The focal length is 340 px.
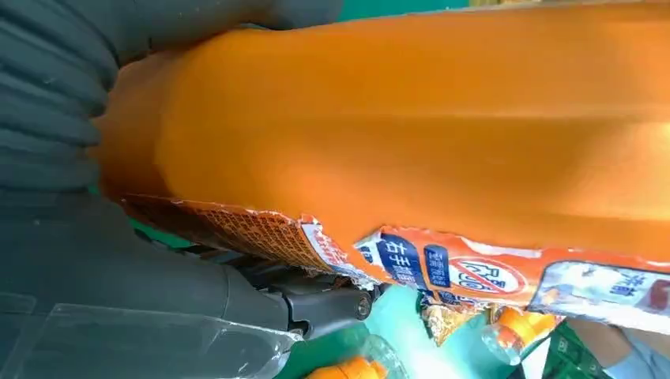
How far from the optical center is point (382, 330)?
36.3 cm

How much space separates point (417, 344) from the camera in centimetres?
41.6

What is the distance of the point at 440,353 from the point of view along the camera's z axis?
0.455m

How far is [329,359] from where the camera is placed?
0.334 meters

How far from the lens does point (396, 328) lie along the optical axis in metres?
0.376
